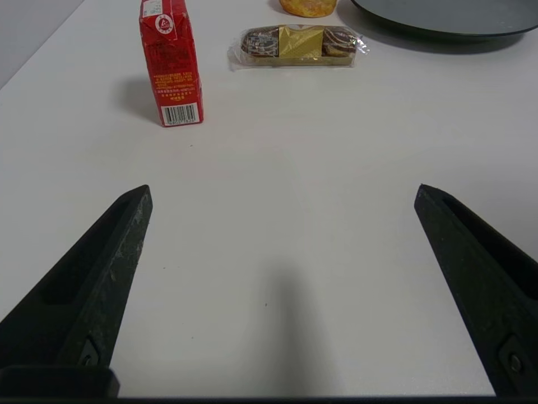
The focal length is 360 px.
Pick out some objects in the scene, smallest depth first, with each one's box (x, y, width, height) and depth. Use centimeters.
- red drink carton: [140, 0, 63, 126]; 24.6 cm
- wrapped chocolate snack cake: [233, 25, 129, 41]; 34.9 cm

